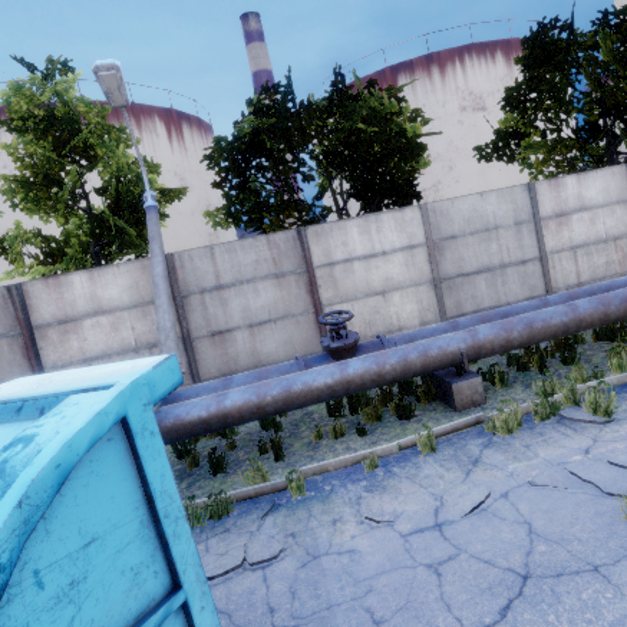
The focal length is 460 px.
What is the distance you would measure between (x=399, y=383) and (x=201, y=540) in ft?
15.1

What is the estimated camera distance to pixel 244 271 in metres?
10.1

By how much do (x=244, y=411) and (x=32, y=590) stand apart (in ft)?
18.5

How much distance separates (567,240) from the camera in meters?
11.1

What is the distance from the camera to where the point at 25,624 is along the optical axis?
1.74 m

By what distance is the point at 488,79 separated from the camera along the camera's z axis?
72.1 meters

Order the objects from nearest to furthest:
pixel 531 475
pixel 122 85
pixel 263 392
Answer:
pixel 531 475 < pixel 263 392 < pixel 122 85

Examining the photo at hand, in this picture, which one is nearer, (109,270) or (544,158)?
(109,270)

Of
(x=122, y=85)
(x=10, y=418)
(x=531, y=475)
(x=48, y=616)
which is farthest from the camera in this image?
(x=122, y=85)

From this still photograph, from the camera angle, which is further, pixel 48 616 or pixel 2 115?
pixel 2 115

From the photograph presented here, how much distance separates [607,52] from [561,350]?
8971 millimetres

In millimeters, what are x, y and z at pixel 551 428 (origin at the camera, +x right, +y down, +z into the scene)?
(3496, 1651, 6628)

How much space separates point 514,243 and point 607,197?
2.90 meters

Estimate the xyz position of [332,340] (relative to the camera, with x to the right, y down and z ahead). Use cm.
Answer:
(38, 47, 852)

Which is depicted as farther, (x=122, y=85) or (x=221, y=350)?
(x=221, y=350)

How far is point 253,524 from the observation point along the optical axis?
6.08m

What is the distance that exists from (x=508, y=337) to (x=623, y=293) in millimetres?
2563

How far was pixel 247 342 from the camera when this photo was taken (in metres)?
10.3

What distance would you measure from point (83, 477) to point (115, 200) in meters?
14.0

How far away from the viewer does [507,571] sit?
4.33 metres

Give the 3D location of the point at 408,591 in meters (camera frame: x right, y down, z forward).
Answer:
(0.90, 2.54, 4.40)

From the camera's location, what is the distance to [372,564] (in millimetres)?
4868

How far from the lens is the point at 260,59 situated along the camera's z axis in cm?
6543
